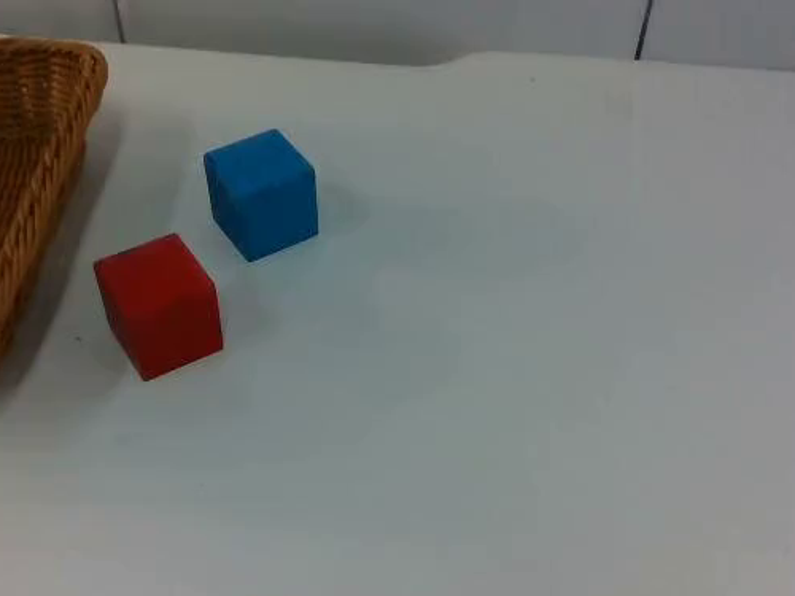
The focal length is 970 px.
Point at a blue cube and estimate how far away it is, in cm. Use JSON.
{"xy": [263, 191], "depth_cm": 54.9}
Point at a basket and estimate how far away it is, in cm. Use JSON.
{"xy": [18, 239], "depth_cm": 50.0}
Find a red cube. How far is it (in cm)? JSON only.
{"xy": [161, 304], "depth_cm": 48.9}
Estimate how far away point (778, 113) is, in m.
0.66
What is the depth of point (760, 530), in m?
0.45
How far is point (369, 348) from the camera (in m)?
0.53
